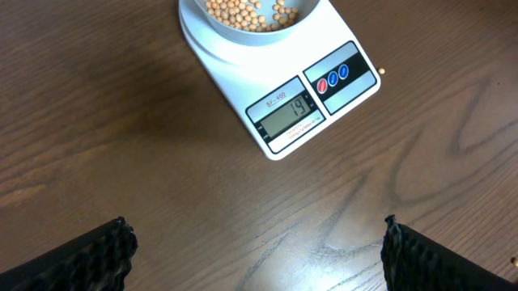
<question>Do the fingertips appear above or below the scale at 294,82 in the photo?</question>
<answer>In the photo, the fingertips are below the scale at 294,82.</answer>
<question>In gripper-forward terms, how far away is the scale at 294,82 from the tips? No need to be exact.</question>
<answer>20 cm ahead.</answer>
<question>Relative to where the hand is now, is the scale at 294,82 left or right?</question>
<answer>Confirmed: right.</answer>
